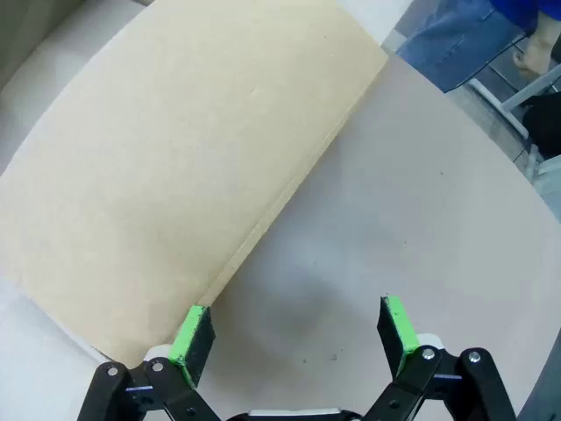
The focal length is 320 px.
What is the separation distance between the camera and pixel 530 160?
1.340 meters

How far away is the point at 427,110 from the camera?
1.010ft

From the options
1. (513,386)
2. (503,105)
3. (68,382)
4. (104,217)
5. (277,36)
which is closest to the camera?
(104,217)

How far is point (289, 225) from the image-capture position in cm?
26.8

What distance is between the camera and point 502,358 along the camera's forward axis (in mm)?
277

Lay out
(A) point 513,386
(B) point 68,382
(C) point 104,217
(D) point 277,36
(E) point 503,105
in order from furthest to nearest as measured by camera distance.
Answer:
(E) point 503,105, (A) point 513,386, (B) point 68,382, (D) point 277,36, (C) point 104,217

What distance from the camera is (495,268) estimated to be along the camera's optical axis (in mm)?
291

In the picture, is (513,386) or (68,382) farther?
(513,386)

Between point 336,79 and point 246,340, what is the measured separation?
20.7cm

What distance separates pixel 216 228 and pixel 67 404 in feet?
0.839

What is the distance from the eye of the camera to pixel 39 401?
0.210 meters

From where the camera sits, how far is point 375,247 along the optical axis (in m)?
0.276

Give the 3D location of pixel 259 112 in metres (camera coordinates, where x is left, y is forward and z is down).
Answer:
(0.011, 0.152, -0.052)

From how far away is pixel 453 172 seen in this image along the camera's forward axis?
0.985ft

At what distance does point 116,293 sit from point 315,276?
0.560 ft

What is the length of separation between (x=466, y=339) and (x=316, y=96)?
0.927 ft

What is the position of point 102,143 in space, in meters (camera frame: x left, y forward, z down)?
(0.080, 0.125, -0.033)

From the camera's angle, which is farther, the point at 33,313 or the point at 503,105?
the point at 503,105

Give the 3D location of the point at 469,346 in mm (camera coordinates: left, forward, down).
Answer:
(-198, 274, 135)

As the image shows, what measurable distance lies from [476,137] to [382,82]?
0.427ft

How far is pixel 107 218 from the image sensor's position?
0.128 m

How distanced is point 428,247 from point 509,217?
5.18 inches

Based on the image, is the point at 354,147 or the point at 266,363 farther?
the point at 354,147
